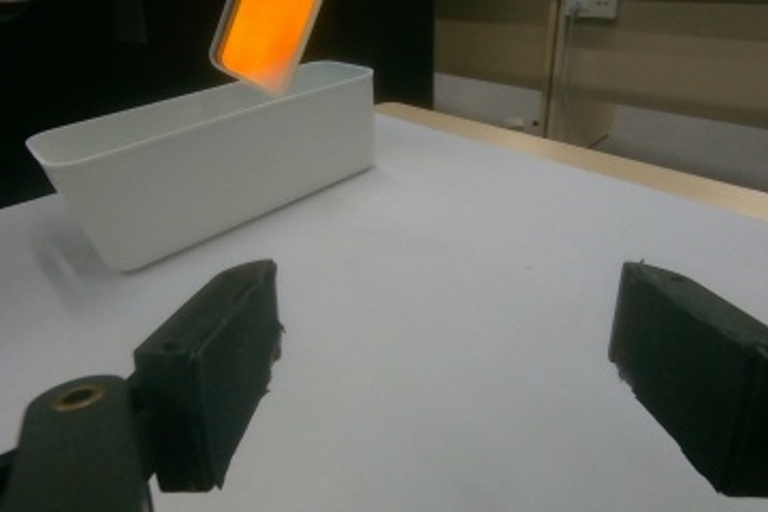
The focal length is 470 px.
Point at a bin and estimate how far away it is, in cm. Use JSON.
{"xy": [208, 161], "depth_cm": 34.9}
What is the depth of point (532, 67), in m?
1.70
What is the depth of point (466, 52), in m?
1.84
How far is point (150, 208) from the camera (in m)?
0.34
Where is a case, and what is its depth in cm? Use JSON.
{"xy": [269, 39], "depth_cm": 38.0}
